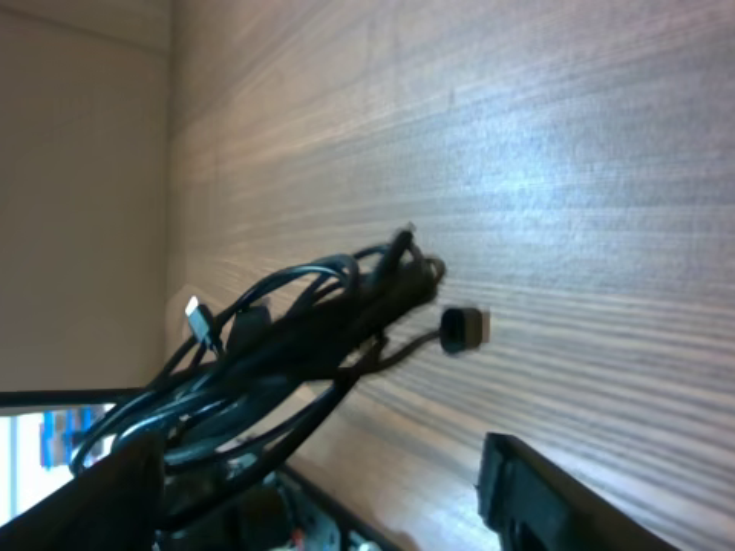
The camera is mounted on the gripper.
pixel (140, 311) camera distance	91.6 cm.
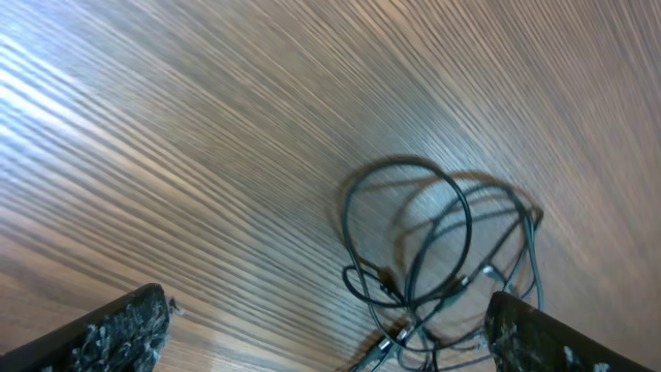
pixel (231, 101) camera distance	18.2 cm.
